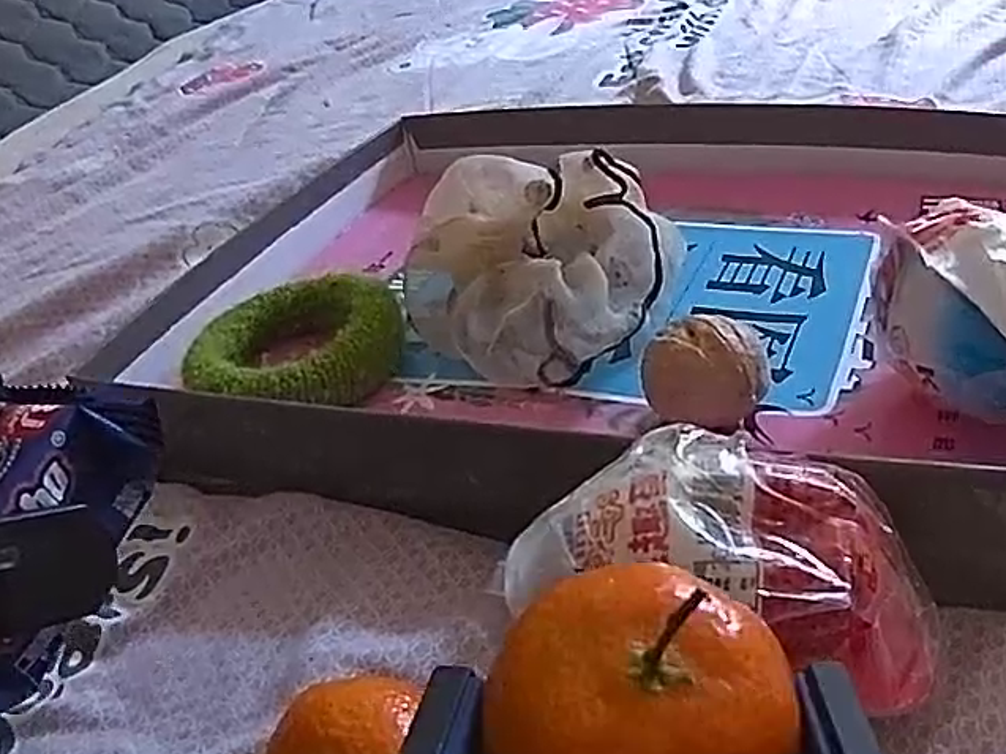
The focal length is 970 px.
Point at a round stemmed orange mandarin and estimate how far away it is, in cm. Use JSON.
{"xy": [640, 745], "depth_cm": 9.9}
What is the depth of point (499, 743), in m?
0.10
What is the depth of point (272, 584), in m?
0.23
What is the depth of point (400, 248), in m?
0.38
